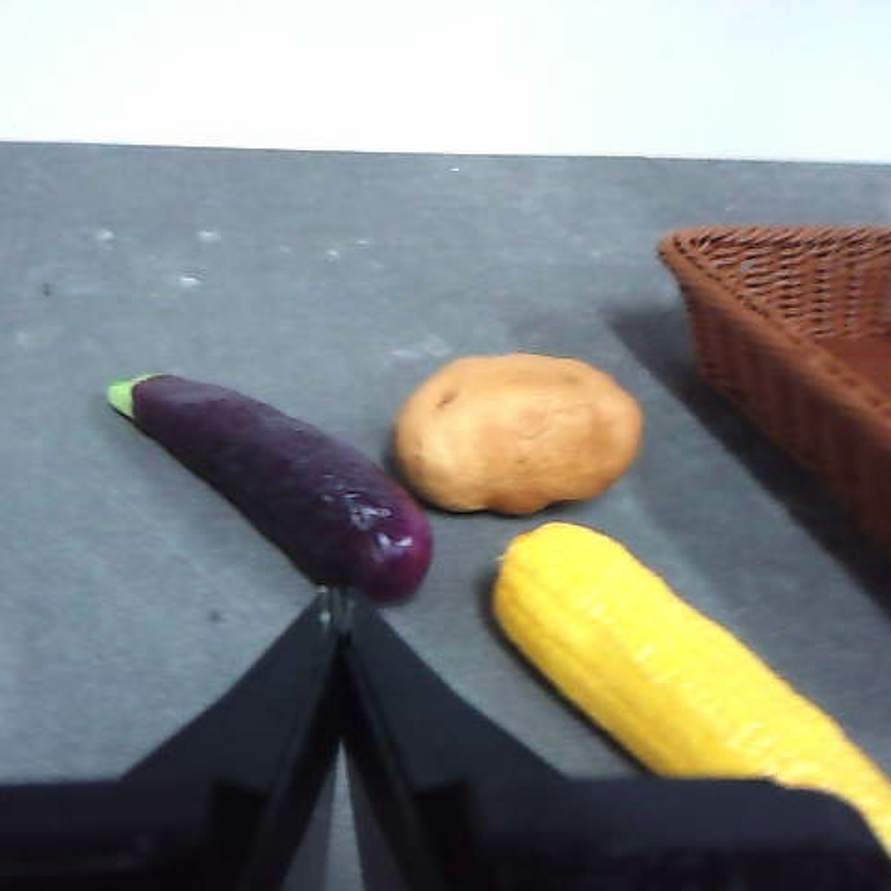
Operator: Should the hand be moved left or right to match up with the dark purple glossy eggplant at (281,479)?
Robot: left
Operator: Should the hand be moved left or right to match up with the woven reddish-brown basket at (819,355)?
Robot: right
Operator: Should the hand be moved left or right to match up with the yellow corn cob at (687,678)?
Robot: right
Operator: Should the hand be moved left or right to match up with the brown-orange potato at (518,429)?
Robot: right
Operator: What is the depth gap between the gripper fingertips and the brown-orange potato at (518,429), along the approach direction only?
Robot: ~17.5 cm
Operator: Along the tool's pointing axis, how far past the tip is the dark purple glossy eggplant at (281,479)?
Robot: ~15.2 cm
Operator: Where is the yellow corn cob at (687,678) vertically relative to where my hand is pointing, in the wrist camera image?
Robot: down 6.4 cm
